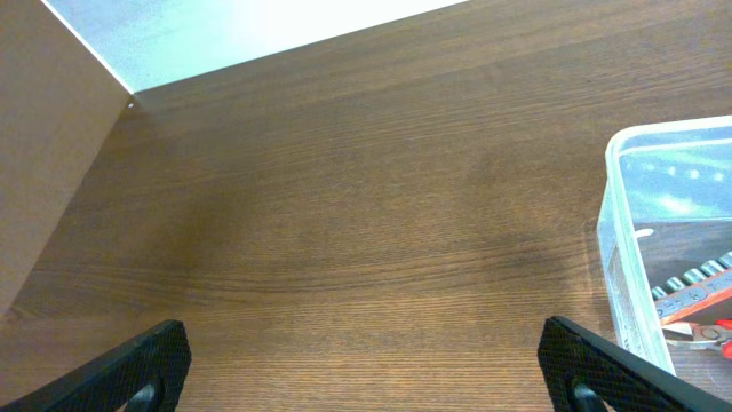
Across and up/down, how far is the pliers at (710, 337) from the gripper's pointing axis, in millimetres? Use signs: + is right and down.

[224, 109]

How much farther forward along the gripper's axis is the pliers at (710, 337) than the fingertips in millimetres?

108

